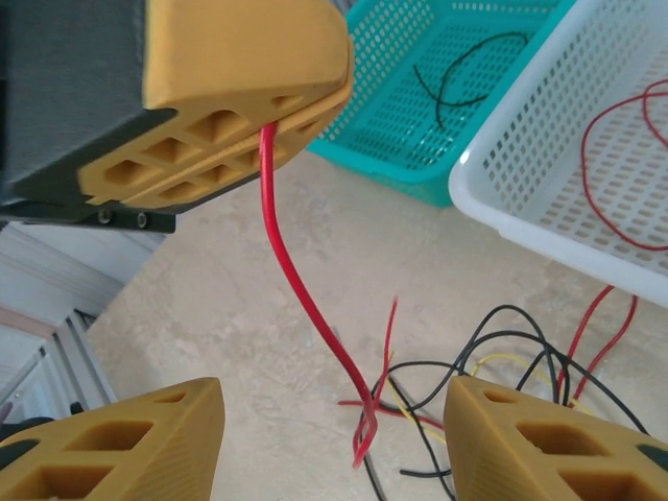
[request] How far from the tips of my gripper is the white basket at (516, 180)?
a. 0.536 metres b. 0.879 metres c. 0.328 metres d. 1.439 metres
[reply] c. 0.328 metres
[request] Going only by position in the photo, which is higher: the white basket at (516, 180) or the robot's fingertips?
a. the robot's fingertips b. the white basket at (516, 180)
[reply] b. the white basket at (516, 180)
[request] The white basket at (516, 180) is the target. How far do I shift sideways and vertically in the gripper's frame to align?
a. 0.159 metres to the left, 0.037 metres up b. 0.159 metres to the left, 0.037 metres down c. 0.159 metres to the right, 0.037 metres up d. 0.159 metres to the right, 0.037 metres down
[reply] d. 0.159 metres to the right, 0.037 metres down
